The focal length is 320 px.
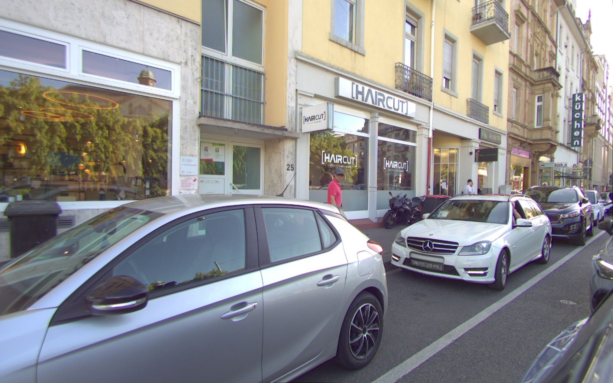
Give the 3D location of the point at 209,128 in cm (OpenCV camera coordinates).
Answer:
(-205, -126, 701)

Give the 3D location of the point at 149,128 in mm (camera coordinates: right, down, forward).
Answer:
(-3757, -1402, 7772)

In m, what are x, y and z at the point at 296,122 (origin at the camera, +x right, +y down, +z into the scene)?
(-0.14, -1.58, 7.97)

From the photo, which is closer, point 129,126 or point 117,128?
point 129,126

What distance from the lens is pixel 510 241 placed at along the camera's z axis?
5.03m

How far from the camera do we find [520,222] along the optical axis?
546cm

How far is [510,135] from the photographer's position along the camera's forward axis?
18.2 m

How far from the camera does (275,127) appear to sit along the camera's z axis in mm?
7215

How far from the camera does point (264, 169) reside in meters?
8.32

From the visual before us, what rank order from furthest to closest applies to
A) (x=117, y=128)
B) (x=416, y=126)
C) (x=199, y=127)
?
(x=416, y=126)
(x=117, y=128)
(x=199, y=127)

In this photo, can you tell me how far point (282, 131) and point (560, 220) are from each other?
8.02m

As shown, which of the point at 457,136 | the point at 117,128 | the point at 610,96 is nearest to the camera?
the point at 117,128

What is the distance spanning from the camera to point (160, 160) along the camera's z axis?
23.5 ft

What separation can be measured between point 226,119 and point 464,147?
42.8 feet

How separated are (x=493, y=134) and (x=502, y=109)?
7.61 feet

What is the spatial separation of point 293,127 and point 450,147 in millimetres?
12166

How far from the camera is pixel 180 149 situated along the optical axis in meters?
6.06

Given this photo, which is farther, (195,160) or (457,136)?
(457,136)

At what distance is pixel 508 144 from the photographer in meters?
18.1

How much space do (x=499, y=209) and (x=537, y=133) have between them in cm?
1914

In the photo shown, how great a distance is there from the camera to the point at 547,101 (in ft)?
67.8

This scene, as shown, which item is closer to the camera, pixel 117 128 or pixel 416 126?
pixel 117 128

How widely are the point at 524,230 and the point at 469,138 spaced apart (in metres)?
10.9
